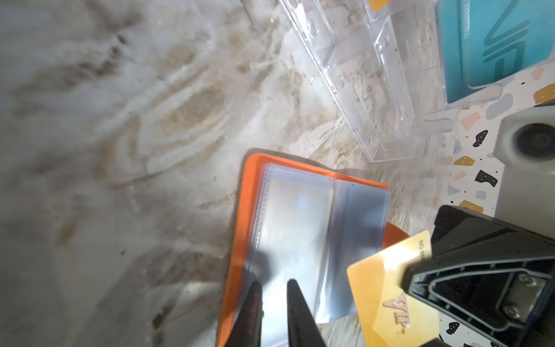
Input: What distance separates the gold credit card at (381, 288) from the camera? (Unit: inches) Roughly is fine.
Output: about 5 in
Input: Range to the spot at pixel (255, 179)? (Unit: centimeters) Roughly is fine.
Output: about 9 cm
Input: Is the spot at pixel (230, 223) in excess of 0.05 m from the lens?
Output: yep
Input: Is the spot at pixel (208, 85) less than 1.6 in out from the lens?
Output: nope
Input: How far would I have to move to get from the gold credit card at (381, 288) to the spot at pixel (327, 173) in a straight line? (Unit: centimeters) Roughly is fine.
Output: about 7 cm
